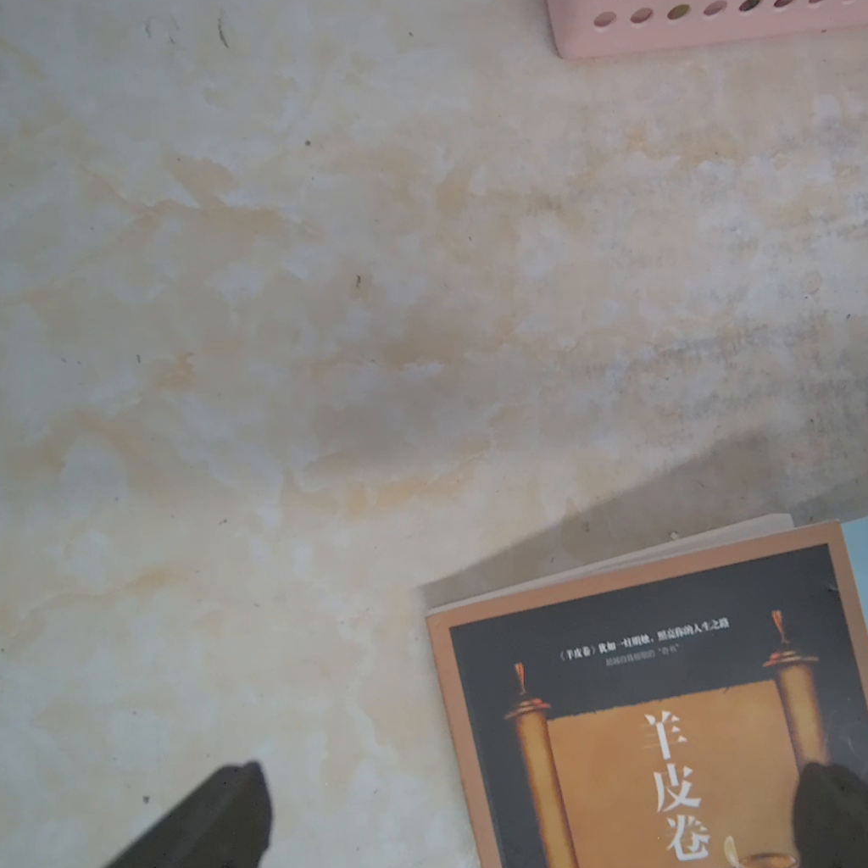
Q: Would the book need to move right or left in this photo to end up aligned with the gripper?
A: left
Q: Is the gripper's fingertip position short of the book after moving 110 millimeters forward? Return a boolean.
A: false
